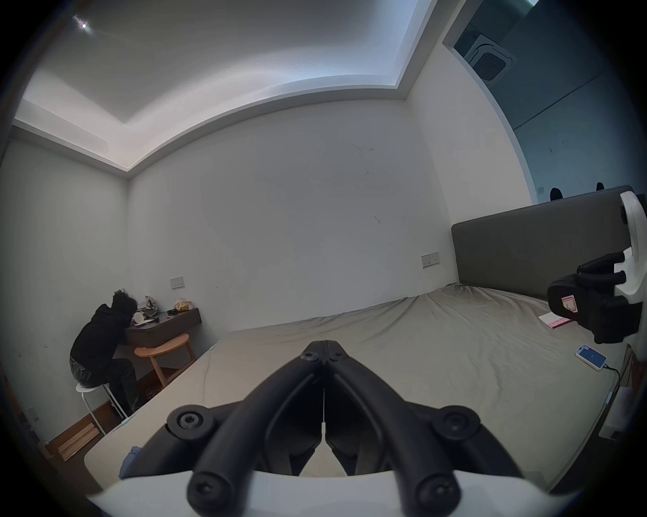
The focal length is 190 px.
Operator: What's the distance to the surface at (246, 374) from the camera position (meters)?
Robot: 0.75 m
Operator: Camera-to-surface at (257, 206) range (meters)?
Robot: 1.41 m
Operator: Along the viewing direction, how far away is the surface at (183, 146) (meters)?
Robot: 1.38 m
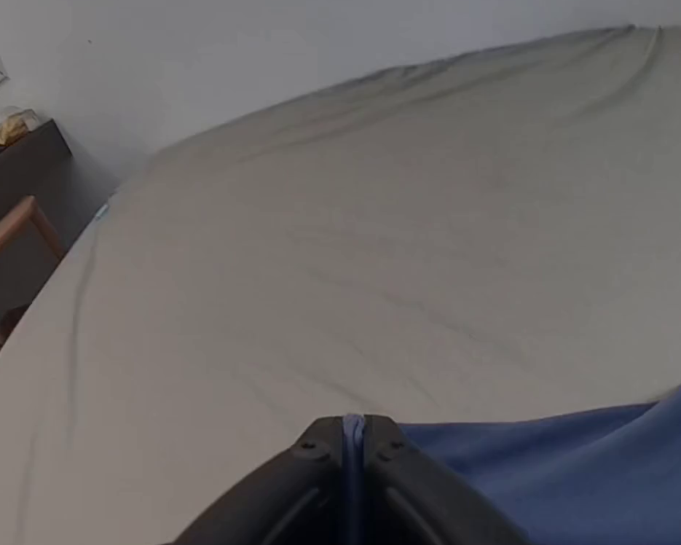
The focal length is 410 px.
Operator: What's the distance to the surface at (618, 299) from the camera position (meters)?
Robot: 0.30 m
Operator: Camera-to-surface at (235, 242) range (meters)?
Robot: 0.56 m
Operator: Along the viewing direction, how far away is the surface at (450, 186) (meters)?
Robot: 0.50 m
